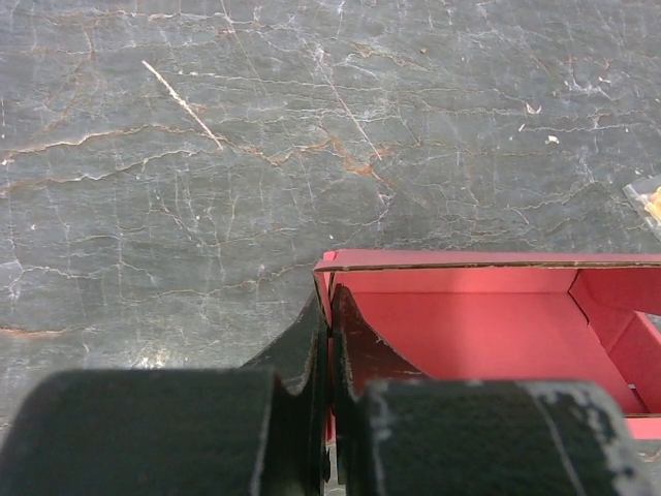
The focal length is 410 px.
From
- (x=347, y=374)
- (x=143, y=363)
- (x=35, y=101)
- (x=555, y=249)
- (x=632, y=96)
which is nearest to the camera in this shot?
(x=347, y=374)

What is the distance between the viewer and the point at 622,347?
167mm

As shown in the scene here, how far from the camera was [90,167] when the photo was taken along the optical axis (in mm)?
201

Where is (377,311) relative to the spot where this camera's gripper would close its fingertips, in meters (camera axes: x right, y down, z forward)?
(0.022, 0.011, 0.046)

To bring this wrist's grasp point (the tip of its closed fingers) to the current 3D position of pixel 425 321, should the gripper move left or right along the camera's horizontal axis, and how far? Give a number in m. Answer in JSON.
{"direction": "right", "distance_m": 0.044}

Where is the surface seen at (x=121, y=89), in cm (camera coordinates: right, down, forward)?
(-11.6, -8.6, 21.7)

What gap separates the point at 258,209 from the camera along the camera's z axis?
0.21 meters

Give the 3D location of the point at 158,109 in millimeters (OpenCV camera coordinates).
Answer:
(-97, -76, 218)

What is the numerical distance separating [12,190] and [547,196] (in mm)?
292

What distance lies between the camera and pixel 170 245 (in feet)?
0.65

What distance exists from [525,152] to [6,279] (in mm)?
289

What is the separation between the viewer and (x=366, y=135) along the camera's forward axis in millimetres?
238

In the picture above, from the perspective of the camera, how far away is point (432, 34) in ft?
0.89

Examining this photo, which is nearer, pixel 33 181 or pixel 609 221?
pixel 33 181

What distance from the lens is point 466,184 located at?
24.2 cm

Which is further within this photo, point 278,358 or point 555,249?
point 555,249

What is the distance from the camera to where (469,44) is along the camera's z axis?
0.903 feet

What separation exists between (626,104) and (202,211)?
300 millimetres

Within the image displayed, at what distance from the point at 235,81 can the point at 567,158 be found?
0.21 meters

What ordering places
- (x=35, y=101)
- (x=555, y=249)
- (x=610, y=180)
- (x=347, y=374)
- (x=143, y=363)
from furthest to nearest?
1. (x=610, y=180)
2. (x=555, y=249)
3. (x=35, y=101)
4. (x=143, y=363)
5. (x=347, y=374)

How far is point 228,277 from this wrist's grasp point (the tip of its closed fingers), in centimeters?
7.1

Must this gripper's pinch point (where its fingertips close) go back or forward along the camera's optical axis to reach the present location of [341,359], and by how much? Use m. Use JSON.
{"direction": "back", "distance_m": 0.061}

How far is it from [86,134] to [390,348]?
0.20m

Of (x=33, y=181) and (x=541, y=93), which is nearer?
(x=33, y=181)

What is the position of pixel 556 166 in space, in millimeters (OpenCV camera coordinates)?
(141, -53, 259)

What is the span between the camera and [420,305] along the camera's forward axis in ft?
0.65

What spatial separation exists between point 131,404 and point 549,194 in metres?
0.27
